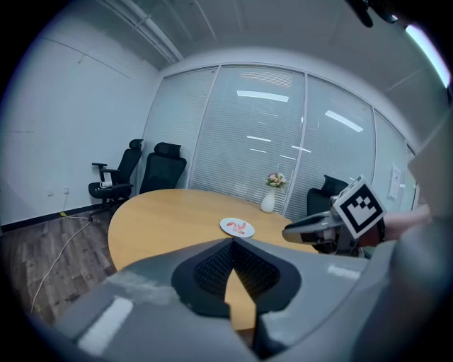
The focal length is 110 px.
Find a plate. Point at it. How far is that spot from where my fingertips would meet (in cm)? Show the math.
Where the fingertips would meet: pixel (235, 231), depth ~ 11.0 cm
Plate: pixel (237, 227), depth ~ 44.5 cm
Forward = object depth - fingertip depth = 44.5 - 11.0 = 33.5 cm
Right of the fingertips ~ 3.3 cm
Down from the fingertips ~ 14.4 cm
Distance = sqrt(forward**2 + right**2 + down**2) = sqrt(33.5**2 + 3.3**2 + 14.4**2) = 36.6 cm
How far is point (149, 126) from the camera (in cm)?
131.7
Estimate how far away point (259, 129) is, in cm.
95.5
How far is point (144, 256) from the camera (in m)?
0.186
